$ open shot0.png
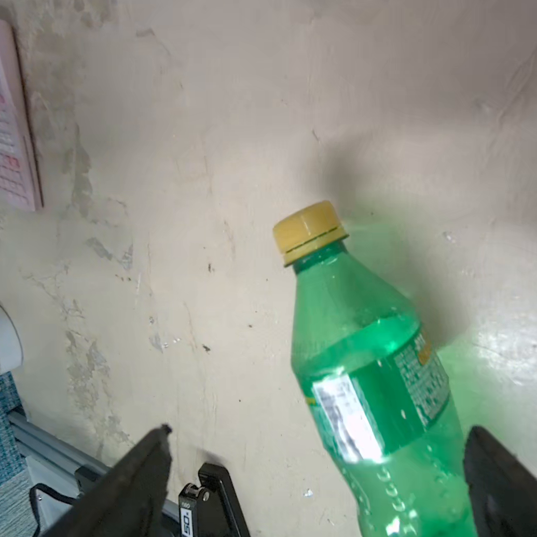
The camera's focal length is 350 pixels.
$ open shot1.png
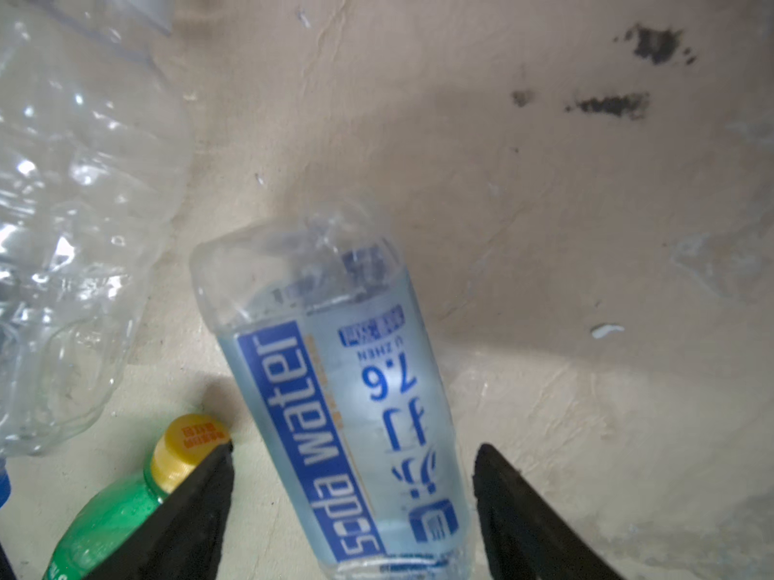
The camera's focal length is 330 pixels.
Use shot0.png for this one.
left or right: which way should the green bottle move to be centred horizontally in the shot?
left
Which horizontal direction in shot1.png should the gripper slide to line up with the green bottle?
left
